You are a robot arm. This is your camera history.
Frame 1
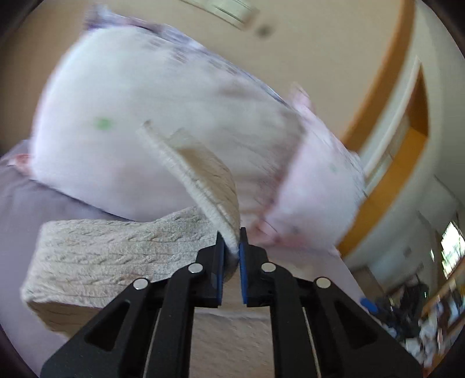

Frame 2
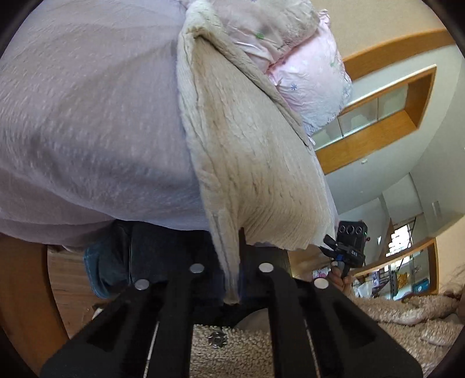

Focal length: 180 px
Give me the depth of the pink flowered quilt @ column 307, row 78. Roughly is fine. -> 19 inches
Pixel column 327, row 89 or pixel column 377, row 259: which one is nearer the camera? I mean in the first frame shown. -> Pixel column 327, row 89
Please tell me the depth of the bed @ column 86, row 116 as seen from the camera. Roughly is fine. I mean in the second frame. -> 2 inches
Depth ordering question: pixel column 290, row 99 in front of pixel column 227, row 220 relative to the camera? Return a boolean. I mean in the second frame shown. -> False
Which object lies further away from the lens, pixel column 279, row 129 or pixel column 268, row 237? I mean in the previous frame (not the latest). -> Pixel column 268, row 237
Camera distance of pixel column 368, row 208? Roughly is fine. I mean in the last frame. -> 124 inches
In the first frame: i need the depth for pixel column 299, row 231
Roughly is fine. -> 18 inches
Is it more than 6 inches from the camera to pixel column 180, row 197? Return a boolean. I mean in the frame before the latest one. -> True
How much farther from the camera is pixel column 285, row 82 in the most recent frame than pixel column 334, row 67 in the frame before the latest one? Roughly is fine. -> 4 inches
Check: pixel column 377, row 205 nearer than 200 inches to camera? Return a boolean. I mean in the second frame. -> True
